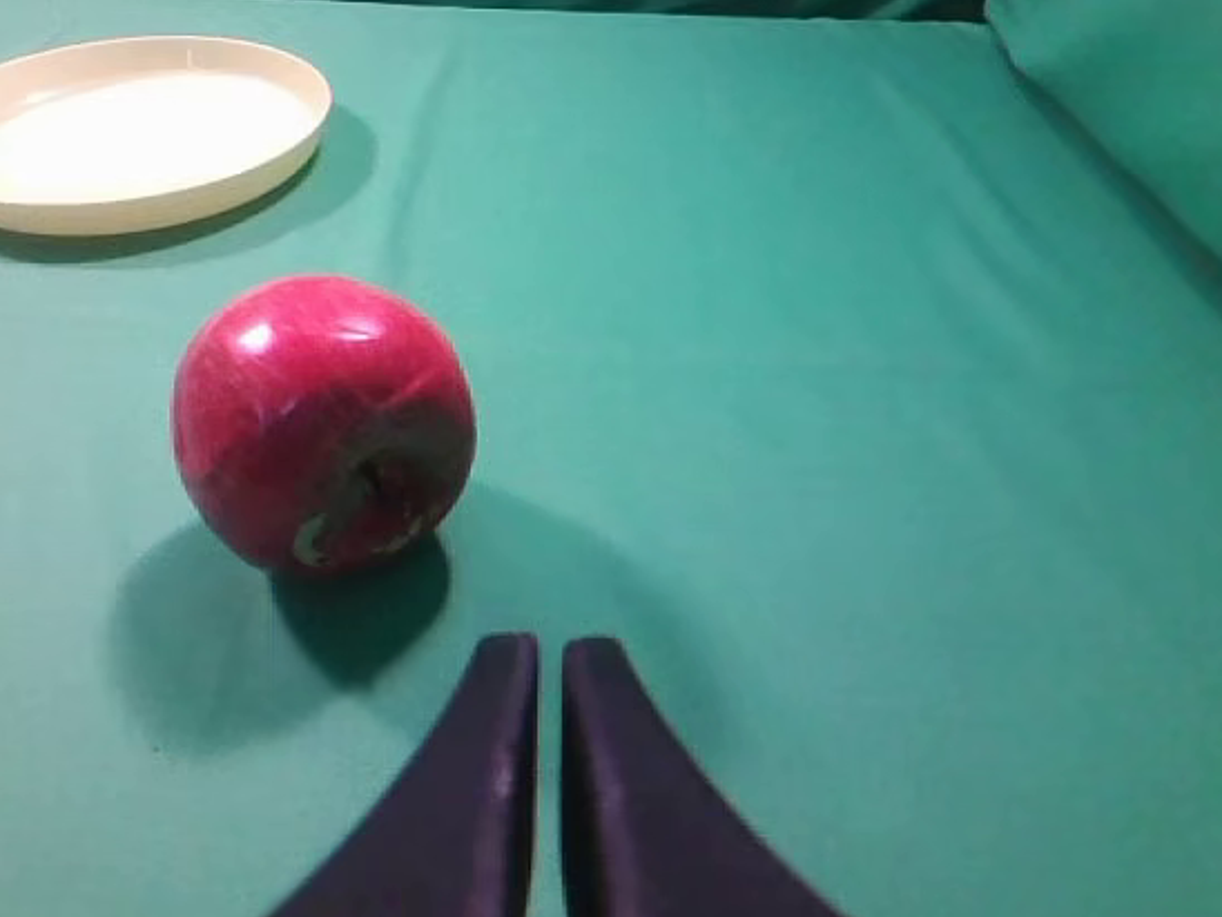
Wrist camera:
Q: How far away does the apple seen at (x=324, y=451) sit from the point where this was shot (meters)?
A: around 0.265 m
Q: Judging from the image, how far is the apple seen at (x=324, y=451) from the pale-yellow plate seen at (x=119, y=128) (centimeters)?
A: around 33.6 cm
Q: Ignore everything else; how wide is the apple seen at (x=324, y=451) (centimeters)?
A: around 7.7 cm
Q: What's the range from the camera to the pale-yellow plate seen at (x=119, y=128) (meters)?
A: around 0.529 m
